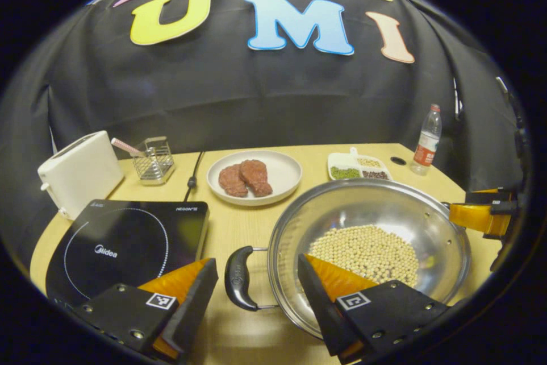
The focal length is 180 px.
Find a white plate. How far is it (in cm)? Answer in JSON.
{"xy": [282, 165], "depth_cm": 45.7}
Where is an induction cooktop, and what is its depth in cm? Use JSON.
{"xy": [130, 239], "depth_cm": 19.1}
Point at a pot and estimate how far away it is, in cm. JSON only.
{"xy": [347, 202], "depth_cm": 25.4}
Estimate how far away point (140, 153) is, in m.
0.395
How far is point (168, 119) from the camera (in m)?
0.535
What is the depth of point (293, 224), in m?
0.210
